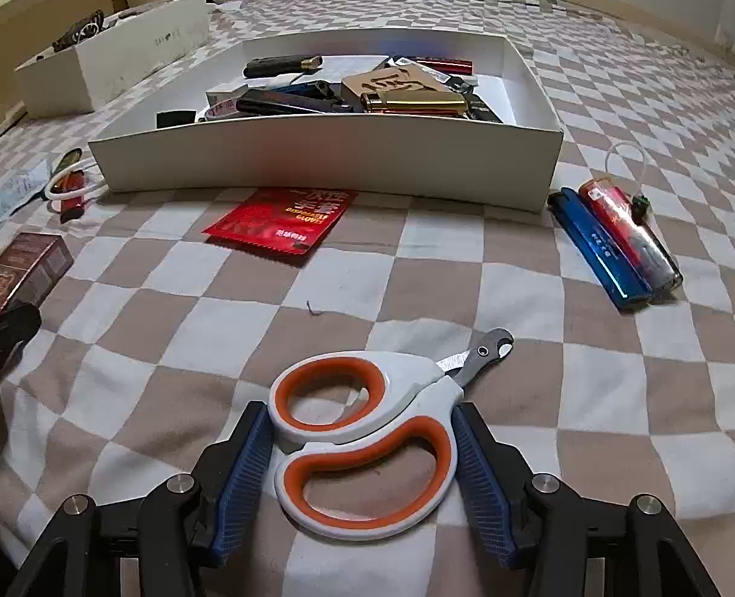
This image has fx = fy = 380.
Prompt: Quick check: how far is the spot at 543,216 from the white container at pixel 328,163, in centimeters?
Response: approx. 12.0cm

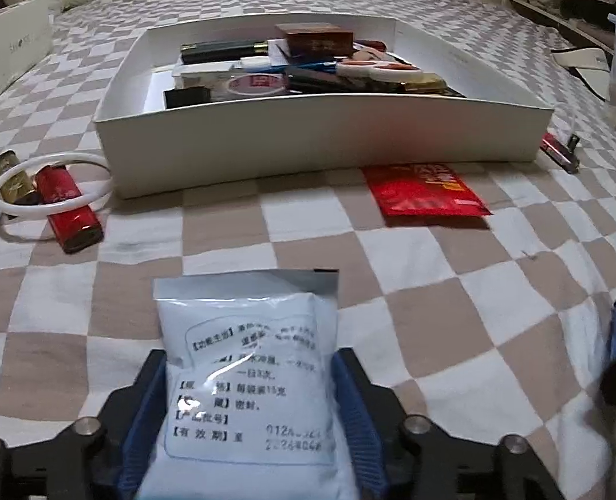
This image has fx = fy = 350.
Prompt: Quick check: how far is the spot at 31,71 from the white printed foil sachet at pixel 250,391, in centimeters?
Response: approx. 56.6cm

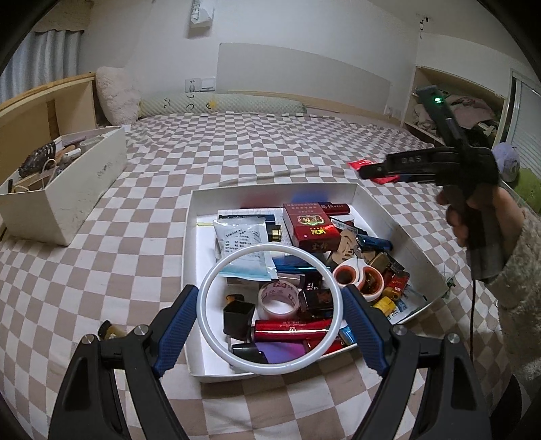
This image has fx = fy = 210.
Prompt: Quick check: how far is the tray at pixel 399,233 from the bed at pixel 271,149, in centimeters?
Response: approx. 41.1cm

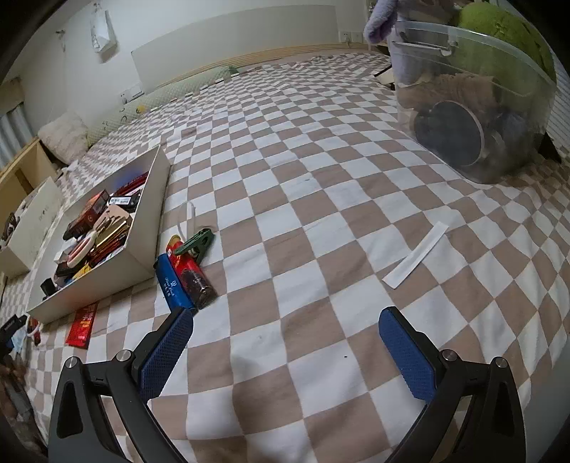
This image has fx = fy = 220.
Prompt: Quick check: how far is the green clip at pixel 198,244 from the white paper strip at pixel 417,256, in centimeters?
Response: approx. 19.3cm

